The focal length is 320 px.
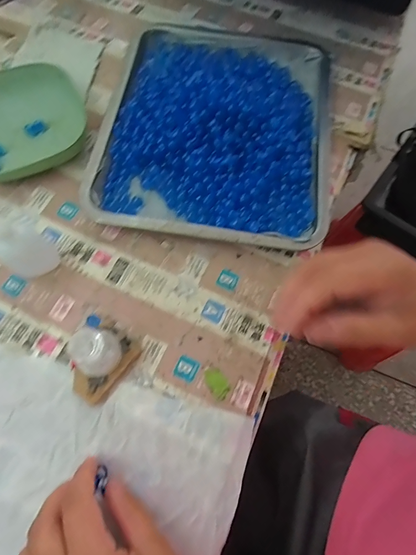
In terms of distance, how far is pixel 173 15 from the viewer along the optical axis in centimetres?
48.4

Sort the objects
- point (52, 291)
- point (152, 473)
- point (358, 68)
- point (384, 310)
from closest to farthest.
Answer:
point (384, 310) → point (152, 473) → point (52, 291) → point (358, 68)

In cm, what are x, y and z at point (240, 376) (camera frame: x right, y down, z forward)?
(3.0, 9.1, 29.6)

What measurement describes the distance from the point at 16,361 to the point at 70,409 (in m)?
0.067

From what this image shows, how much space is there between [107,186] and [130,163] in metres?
0.037

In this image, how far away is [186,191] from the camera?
35.2cm

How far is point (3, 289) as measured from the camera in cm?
31.9

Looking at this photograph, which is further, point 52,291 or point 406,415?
point 406,415

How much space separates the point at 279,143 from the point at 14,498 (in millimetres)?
413

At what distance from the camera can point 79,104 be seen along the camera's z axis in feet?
1.273

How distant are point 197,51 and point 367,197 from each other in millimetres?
363

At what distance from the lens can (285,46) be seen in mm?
428

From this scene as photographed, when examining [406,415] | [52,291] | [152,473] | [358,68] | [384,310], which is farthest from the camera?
[406,415]

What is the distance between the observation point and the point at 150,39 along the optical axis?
435 millimetres

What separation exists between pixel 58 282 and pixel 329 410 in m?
0.354

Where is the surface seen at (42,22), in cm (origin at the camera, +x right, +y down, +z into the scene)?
(-23.4, -35.9, 45.6)

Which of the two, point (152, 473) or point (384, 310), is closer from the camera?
point (384, 310)

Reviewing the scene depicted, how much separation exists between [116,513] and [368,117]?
0.503 meters

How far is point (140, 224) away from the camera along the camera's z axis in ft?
1.087

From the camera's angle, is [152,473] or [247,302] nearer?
[152,473]

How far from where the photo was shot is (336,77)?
437 millimetres

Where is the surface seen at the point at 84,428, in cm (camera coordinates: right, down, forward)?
(-10.5, 12.9, 27.5)

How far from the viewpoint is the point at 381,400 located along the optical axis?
0.972m
